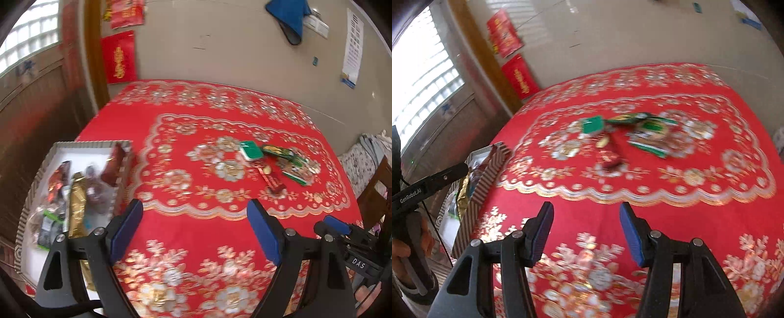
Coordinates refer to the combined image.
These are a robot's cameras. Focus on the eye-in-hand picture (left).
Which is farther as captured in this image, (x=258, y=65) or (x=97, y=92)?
(x=97, y=92)

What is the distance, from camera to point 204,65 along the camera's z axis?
0.55 metres

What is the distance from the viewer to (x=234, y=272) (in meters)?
0.17

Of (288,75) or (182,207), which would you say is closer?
(182,207)

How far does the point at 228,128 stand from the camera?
384mm

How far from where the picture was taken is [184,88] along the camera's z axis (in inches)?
21.15

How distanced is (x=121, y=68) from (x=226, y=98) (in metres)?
0.50

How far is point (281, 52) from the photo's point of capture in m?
0.45

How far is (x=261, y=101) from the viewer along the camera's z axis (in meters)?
0.54

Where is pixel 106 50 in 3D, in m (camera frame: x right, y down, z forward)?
(-0.410, -0.522, 0.469)

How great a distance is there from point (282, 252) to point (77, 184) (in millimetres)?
248

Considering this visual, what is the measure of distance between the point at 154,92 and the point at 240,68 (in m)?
0.38

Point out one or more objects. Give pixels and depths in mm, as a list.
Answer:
- dark green bar (278, 152): 300 mm
- green packet (250, 150): 309 mm
- red stick (272, 179): 272 mm
- dark red packet (113, 166): 225 mm
- red tablecloth (196, 220): 221 mm
- long gold packet (77, 203): 165 mm

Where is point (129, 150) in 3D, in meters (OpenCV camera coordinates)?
(-0.118, -0.021, 0.257)

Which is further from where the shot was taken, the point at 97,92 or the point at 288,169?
the point at 97,92

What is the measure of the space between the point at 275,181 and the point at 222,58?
0.54 meters

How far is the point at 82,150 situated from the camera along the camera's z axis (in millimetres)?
270

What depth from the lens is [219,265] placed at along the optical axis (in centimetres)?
17.6
